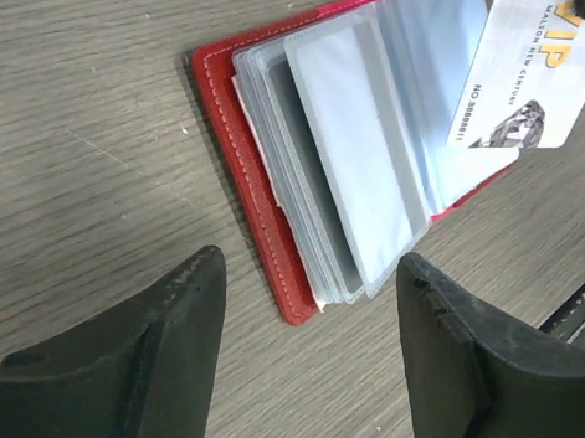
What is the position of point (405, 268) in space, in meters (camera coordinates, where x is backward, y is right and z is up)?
(-0.130, 0.028, -0.012)

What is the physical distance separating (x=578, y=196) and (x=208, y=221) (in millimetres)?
254

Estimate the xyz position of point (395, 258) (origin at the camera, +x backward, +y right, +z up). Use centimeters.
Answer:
(-20.5, 4.0, -1.5)

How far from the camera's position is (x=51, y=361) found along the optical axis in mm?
75

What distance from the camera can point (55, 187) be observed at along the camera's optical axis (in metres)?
0.151

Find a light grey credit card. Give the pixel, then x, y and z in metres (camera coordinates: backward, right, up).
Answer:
[537,46], at (-0.182, 0.086, 0.061)

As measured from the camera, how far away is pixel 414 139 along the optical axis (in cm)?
21.9

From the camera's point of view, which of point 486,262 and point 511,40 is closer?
point 511,40

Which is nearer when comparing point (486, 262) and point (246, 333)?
point (246, 333)

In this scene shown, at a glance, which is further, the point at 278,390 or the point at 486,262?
the point at 486,262

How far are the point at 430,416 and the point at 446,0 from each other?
18.6 cm

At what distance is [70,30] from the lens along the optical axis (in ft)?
0.488

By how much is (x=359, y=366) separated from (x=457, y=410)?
0.148 metres

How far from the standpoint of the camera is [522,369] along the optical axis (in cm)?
6.5

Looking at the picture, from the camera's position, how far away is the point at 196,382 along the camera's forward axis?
11.3 centimetres

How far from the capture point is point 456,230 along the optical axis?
0.843ft

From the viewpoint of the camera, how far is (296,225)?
186 mm

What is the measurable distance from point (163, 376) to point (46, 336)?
81 mm
